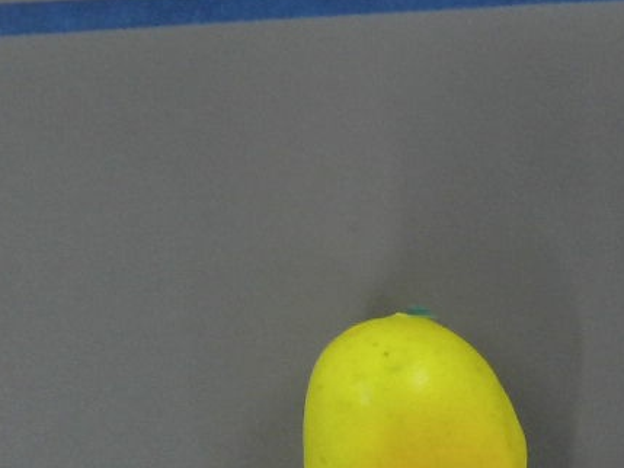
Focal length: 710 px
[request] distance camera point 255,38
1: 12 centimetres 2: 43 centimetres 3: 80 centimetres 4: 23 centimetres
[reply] 4
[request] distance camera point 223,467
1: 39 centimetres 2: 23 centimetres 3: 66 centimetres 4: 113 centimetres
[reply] 2
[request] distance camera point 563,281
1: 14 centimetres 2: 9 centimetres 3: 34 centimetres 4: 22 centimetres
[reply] 4
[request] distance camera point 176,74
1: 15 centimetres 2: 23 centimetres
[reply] 2
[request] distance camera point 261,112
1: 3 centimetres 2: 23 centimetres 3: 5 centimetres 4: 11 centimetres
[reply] 2
